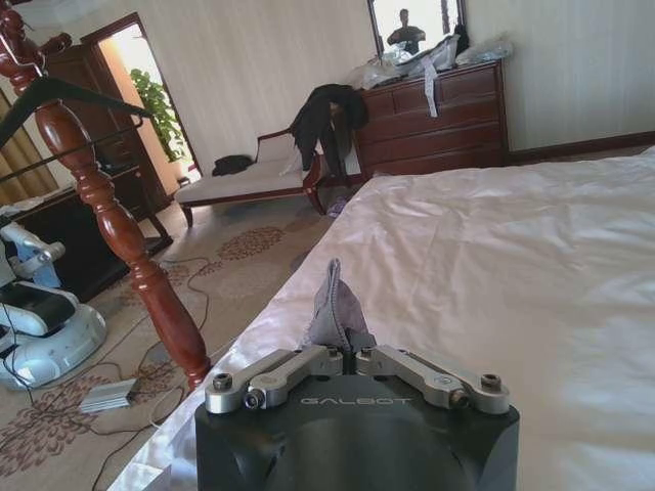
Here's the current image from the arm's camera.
### camera to pixel [286, 21] distance pls
3.55 m

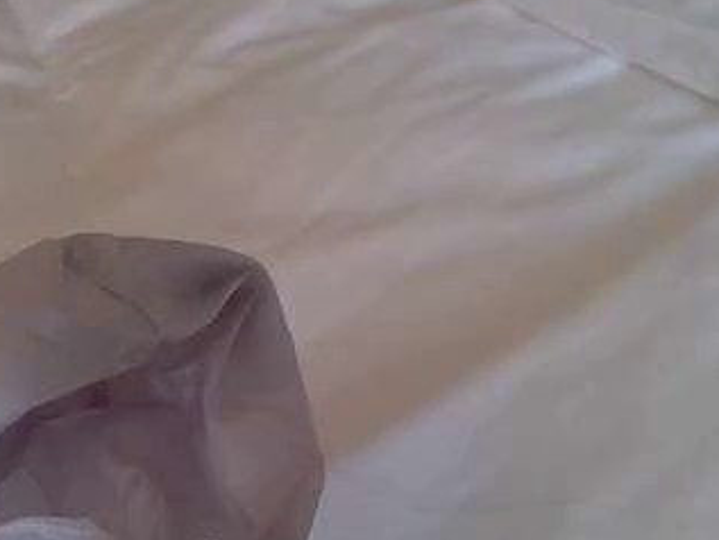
### camera to pixel [51, 150] distance pls
0.62 m

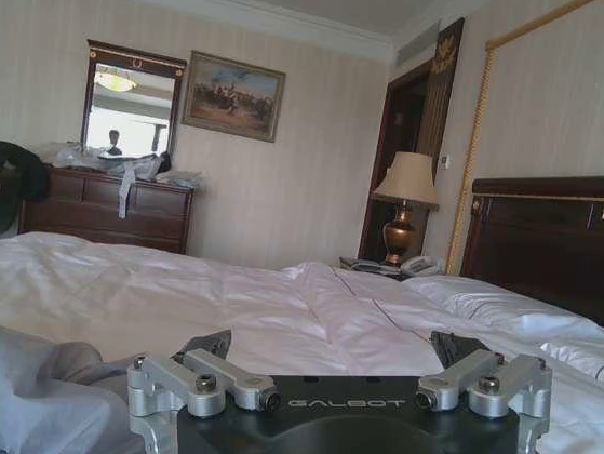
### camera to pixel [171, 167] distance pls
3.65 m

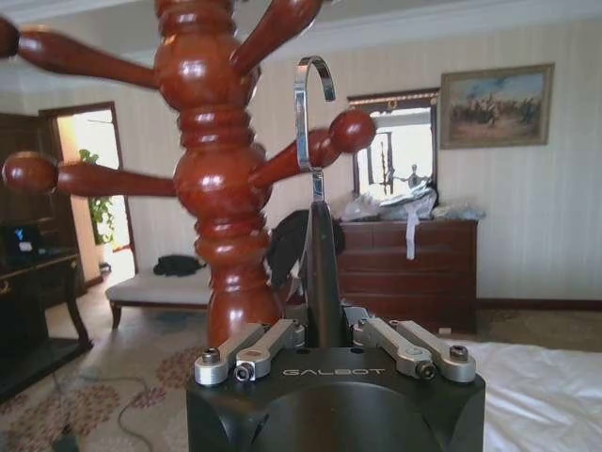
### camera to pixel [549, 47] distance pls
2.83 m

